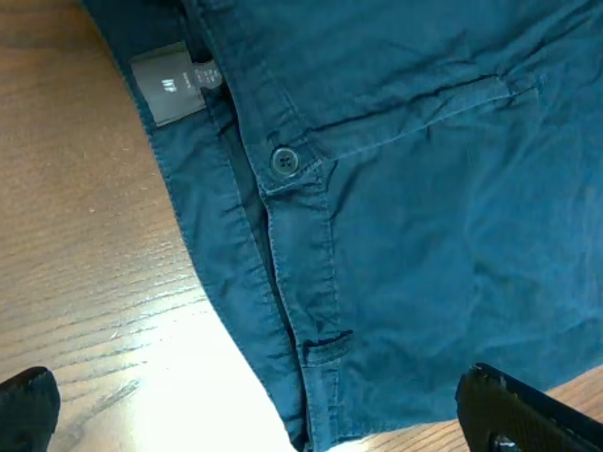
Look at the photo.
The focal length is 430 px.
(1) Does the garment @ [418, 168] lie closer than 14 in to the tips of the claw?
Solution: yes
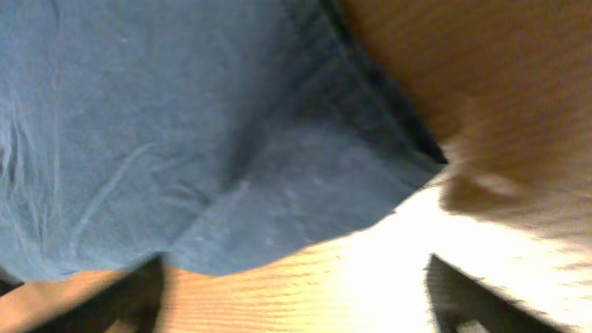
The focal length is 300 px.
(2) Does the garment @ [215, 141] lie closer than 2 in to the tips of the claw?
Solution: no
